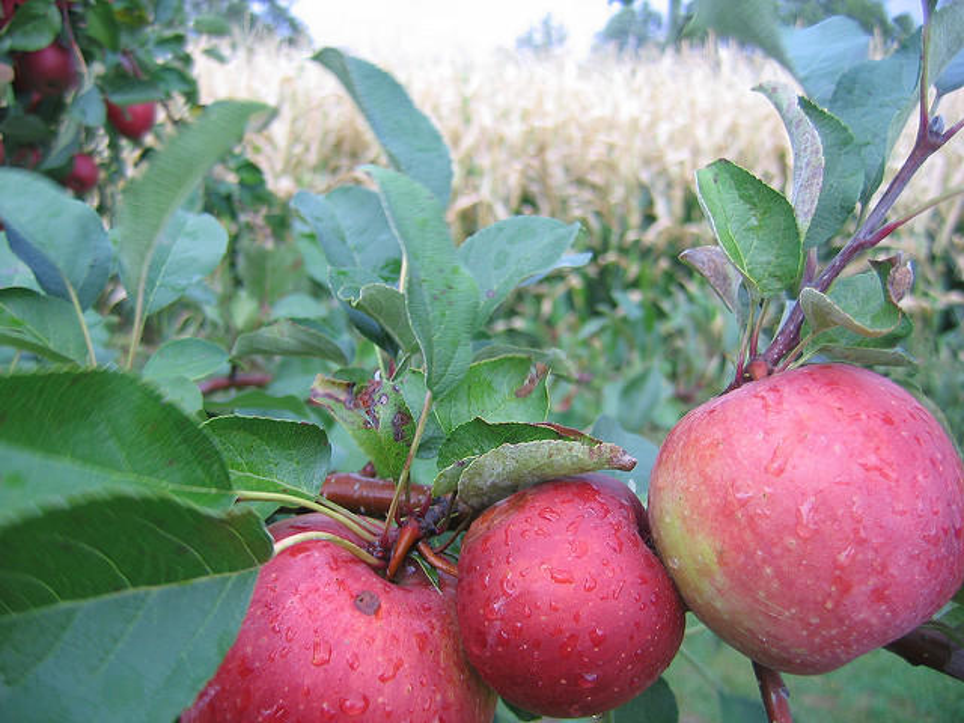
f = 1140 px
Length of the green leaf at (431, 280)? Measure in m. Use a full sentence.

The estimated length of the green leaf at (431, 280) is 0.062 meters.

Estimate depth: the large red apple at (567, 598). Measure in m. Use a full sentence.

Looking through the camera, the large red apple at (567, 598) is about 0.325 meters away.

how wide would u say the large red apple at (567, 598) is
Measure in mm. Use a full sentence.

For the large red apple at (567, 598), the width is 68 millimeters.

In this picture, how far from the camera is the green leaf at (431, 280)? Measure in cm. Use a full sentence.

The green leaf at (431, 280) appears at a camera distance of 32.6 centimeters.

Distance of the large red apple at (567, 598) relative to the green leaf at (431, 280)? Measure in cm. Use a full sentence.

A straight line from the green leaf at (431, 280) to the large red apple at (567, 598) would be 9.9 centimeters long.

